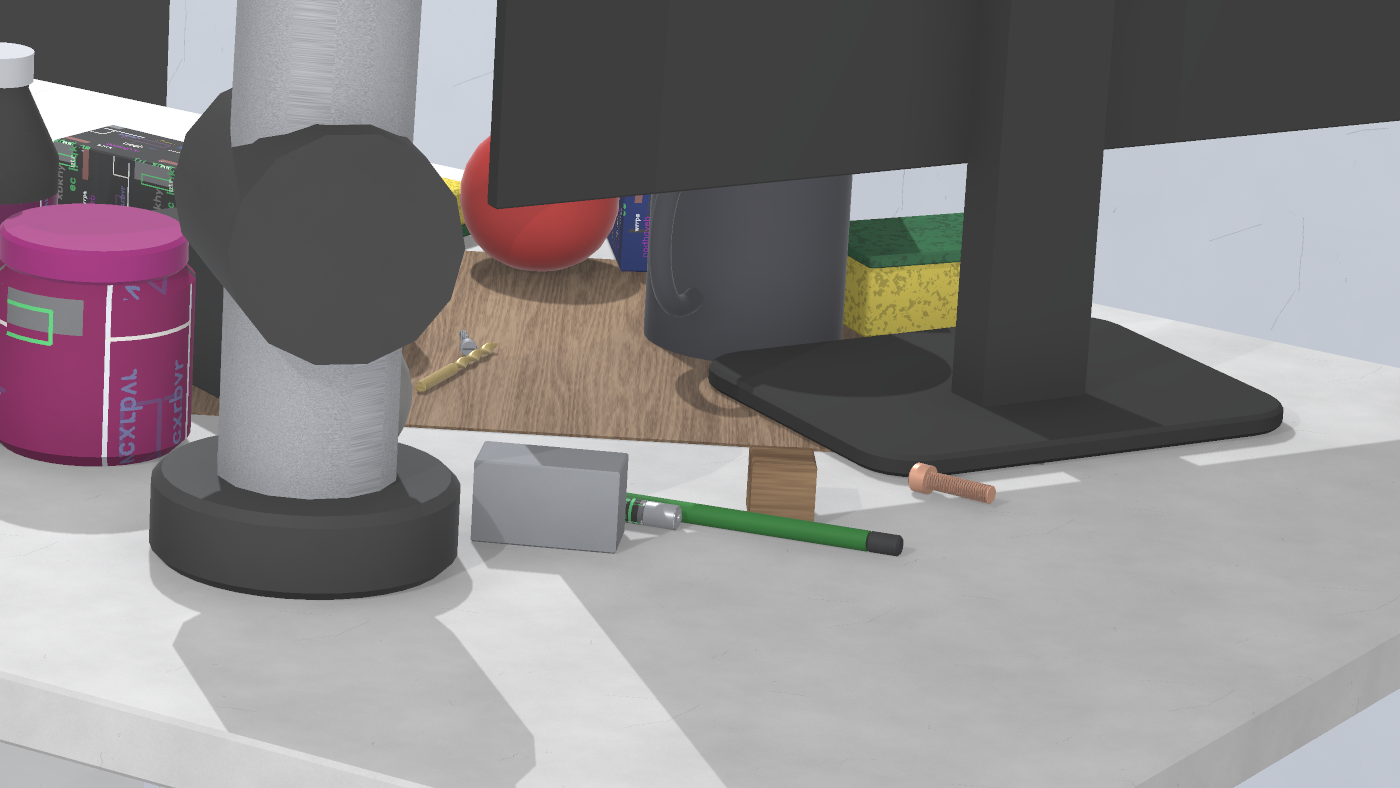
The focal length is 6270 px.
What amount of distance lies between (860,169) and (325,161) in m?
0.354

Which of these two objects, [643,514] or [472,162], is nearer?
[643,514]

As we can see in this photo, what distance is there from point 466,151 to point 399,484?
90.1 centimetres

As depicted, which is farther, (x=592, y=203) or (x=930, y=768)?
(x=592, y=203)

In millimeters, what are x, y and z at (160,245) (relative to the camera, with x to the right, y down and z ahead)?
(-227, -62, 2634)

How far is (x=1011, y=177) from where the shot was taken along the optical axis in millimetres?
2739

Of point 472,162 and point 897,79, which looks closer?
point 897,79

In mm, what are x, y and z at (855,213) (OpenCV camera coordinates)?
(82, -95, 3295)

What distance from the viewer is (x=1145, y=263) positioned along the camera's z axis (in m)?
3.210

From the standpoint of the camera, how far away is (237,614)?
2473mm

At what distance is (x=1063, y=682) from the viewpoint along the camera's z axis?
2.450m

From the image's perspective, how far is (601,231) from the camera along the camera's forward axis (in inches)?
116.49

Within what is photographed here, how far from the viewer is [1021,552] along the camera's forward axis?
2.606 meters

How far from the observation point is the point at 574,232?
2.946 m

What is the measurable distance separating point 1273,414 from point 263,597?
1.716 feet

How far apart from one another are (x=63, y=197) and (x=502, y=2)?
18.70 inches

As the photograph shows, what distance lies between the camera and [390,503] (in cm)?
250.6

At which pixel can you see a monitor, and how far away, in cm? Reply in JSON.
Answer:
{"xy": [932, 105], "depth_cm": 274.0}
